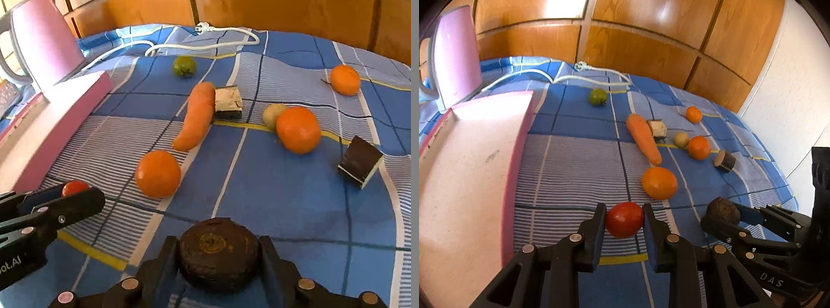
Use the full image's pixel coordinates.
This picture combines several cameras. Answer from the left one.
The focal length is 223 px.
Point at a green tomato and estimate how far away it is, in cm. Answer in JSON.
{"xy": [185, 65], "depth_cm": 26.9}
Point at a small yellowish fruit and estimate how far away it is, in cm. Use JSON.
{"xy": [272, 115], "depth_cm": 18.9}
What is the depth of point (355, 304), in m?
0.063
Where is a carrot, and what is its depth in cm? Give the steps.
Location: (196, 115)
Opposite edges: (185, 114), (211, 122)
Span in pixels = sqrt((211 - 185)**2 + (122 - 114)**2) = 27 px
Actual span ~ 2.5 cm
Distance from the camera = focal length * actual span / span in pixels = 223 * 2.5 / 27 = 20.6 cm
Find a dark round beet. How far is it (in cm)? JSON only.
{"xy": [218, 260], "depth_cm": 9.9}
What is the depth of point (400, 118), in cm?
19.3
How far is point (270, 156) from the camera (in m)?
0.180
